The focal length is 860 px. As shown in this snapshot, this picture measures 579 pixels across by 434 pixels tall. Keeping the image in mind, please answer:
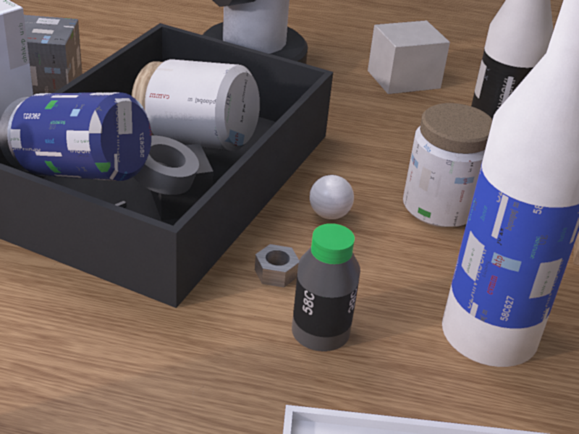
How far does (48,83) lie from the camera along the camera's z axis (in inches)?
35.42

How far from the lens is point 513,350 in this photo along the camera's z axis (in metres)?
0.641

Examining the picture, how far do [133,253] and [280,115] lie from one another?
29.5 centimetres

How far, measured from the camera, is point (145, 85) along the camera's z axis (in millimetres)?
780

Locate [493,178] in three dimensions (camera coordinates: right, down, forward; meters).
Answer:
(0.136, -0.026, 0.574)

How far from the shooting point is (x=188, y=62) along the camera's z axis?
78.4 centimetres

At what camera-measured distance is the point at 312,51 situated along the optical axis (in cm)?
105.4

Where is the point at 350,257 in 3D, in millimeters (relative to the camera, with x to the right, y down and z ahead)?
(44, 29, 614)

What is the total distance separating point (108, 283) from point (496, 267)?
30.4 centimetres

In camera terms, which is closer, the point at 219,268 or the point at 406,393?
the point at 406,393

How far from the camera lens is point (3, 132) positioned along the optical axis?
691mm

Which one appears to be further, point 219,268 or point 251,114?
point 251,114

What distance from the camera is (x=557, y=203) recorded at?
559 mm

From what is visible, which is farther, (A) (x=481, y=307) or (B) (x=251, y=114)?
(B) (x=251, y=114)

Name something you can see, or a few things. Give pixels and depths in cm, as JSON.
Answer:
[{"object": "nut", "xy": [276, 265], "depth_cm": 69.9}, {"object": "ball", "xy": [331, 197], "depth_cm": 75.6}, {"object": "bottle", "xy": [326, 290], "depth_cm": 61.2}]

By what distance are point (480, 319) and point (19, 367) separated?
33.5cm

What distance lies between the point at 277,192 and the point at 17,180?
243mm

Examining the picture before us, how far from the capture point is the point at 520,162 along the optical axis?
551 mm
